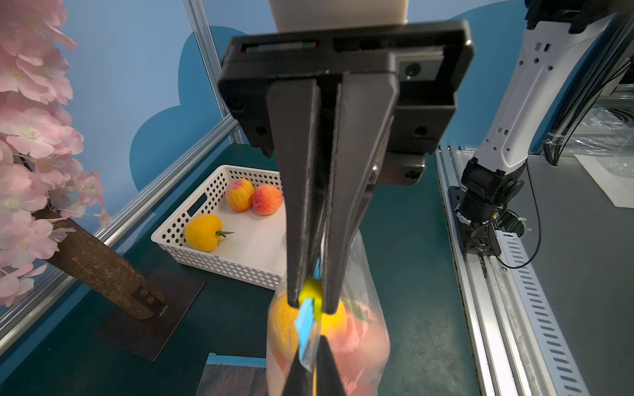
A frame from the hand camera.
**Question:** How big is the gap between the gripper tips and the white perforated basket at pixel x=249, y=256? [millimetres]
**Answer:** 393 mm

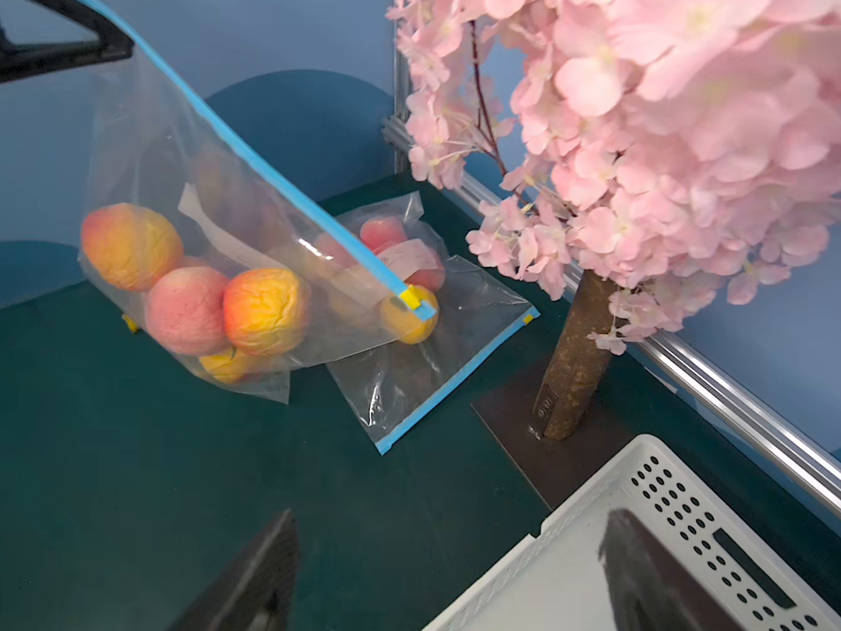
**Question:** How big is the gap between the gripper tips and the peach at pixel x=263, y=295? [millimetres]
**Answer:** 326 mm

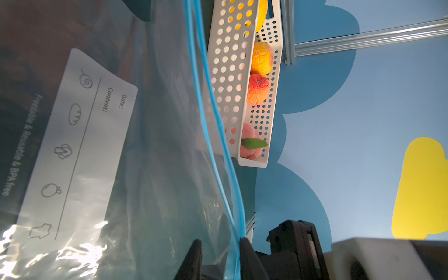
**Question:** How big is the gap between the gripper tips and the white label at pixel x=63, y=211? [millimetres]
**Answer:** 114 mm

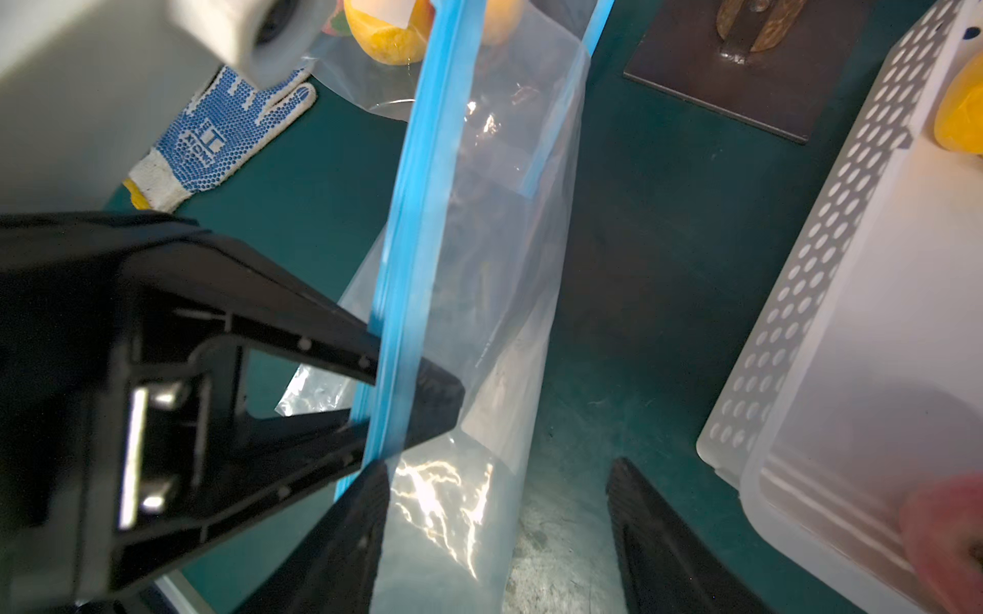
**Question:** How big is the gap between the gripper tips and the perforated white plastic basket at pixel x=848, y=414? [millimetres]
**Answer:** 243 mm

